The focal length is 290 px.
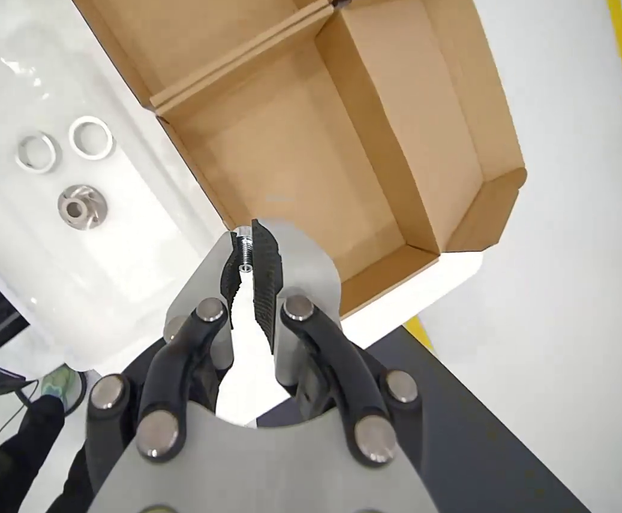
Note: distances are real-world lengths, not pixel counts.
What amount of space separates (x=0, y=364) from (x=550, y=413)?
278.9 cm

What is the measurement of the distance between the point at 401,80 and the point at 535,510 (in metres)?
0.91

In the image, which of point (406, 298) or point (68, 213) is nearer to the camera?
point (68, 213)

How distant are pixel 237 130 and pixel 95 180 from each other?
18.3cm

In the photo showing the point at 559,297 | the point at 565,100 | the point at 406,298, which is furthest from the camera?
the point at 559,297

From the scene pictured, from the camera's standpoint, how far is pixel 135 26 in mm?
276

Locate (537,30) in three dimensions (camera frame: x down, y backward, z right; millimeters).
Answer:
(-905, -1143, 917)

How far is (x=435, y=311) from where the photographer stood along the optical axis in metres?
1.52

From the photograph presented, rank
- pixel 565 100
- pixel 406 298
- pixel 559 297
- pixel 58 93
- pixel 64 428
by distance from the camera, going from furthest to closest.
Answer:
pixel 559 297 > pixel 565 100 > pixel 64 428 > pixel 406 298 > pixel 58 93

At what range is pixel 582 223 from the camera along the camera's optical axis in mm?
1514

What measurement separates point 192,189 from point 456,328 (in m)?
1.58

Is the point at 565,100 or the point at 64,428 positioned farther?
the point at 565,100

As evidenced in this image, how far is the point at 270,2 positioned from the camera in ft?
1.01

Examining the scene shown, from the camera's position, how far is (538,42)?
1.17m

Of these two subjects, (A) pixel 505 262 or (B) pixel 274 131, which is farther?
(A) pixel 505 262

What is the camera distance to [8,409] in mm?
1031

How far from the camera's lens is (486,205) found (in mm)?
457

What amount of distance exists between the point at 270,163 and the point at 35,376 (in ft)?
2.88

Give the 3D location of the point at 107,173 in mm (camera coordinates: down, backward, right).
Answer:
(-100, -315, -250)

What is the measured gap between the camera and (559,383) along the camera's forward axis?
1.90m

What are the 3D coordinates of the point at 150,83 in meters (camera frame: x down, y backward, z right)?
(-0.200, -0.297, -0.186)

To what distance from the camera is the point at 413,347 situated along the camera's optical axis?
1188 mm

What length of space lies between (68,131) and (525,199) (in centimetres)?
166.9
